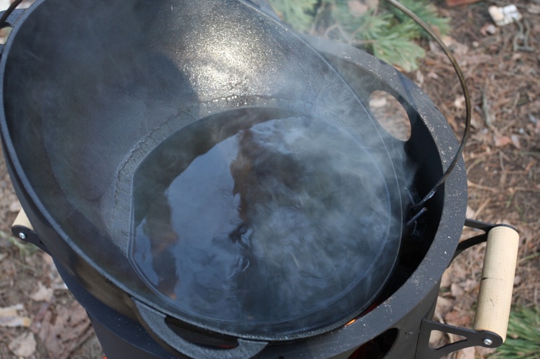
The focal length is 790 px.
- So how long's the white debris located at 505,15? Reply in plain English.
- The longest measurement of the white debris located at 505,15 is around 6 cm.
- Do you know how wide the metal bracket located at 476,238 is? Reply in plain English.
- Edge to edge, the metal bracket located at 476,238 spans 3 cm.
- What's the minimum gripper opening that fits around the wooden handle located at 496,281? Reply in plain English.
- Measured across, the wooden handle located at 496,281 comes to 3 cm.
